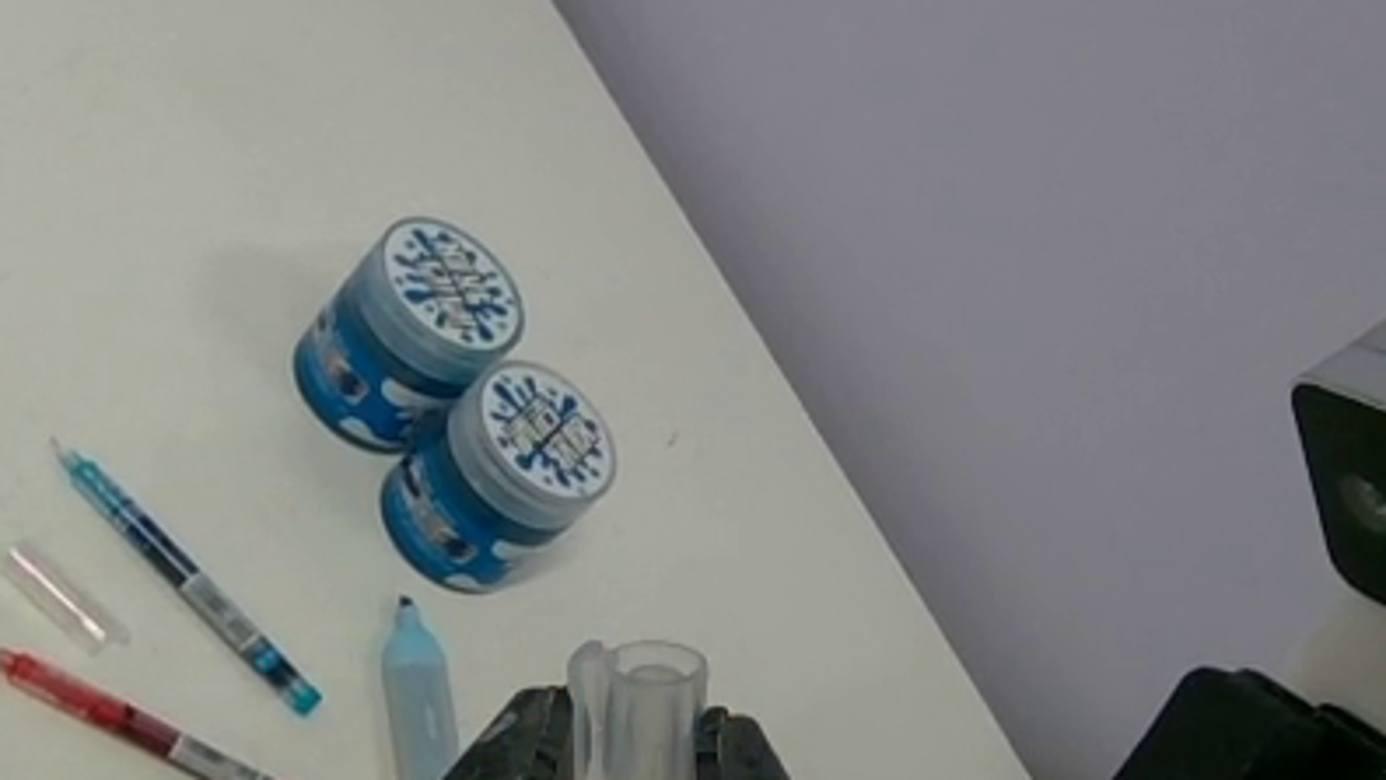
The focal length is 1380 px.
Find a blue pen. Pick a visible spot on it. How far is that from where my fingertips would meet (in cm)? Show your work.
Where the fingertips would meet: pixel (633, 740), depth ≈ 14.9 cm
Blue pen: pixel (96, 484), depth ≈ 45.1 cm
Forward = object depth - fingertip depth = 45.1 - 14.9 = 30.2 cm
Right of the fingertips ≈ -18.9 cm
Down from the fingertips ≈ -5.0 cm
Distance = √(forward² + right² + down²) = √(30.2² + (-18.9)² + (-5.0)²) = 36.0 cm
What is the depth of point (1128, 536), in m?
0.731
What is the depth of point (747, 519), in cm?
69.0
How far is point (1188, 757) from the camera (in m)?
0.201
